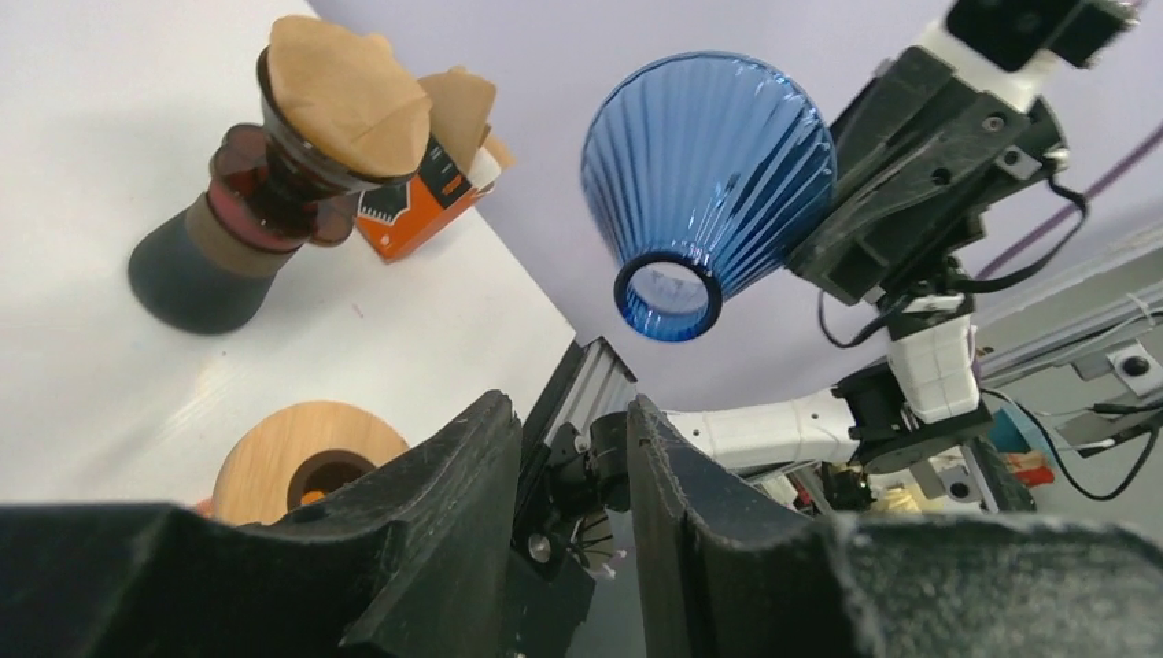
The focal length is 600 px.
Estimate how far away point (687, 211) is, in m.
0.180
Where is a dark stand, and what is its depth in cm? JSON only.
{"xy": [194, 273], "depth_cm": 40.1}
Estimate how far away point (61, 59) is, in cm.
45.8
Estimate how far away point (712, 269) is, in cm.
17.3
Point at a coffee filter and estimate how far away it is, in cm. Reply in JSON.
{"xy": [343, 88], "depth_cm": 35.0}
